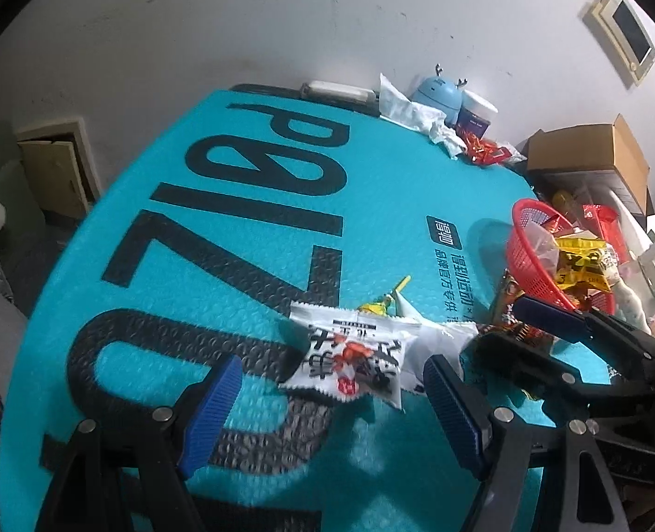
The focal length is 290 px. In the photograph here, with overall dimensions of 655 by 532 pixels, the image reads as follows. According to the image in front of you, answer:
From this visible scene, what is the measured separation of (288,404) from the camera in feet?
0.484

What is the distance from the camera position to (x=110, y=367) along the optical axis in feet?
0.417

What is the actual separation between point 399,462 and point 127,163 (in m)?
0.797

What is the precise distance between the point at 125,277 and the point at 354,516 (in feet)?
0.692

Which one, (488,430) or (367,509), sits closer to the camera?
(488,430)

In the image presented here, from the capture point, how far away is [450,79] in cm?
38.2

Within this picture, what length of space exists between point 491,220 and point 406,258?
0.173m

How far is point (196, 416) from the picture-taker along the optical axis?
6.9 cm

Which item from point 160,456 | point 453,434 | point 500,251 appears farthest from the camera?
point 500,251

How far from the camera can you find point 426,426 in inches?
6.09

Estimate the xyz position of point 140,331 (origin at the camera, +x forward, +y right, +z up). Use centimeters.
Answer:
(14.7, -11.6, -3.9)

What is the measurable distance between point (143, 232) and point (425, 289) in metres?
0.230

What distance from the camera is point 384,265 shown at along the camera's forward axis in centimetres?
22.7

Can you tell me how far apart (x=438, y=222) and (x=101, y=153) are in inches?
31.03

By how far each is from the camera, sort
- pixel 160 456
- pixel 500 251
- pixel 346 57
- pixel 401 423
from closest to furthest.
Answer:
pixel 160 456
pixel 401 423
pixel 500 251
pixel 346 57

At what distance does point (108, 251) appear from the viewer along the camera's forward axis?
16.9 cm

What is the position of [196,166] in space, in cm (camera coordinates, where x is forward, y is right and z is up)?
(24.7, -12.8, 9.9)

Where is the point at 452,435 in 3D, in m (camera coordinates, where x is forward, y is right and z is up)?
(0.075, 0.041, -0.055)

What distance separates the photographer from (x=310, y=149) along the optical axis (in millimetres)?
307

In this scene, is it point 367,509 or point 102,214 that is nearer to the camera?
point 367,509

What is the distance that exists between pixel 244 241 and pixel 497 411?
0.192 metres

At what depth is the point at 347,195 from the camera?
27.0 centimetres

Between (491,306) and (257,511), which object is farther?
(491,306)
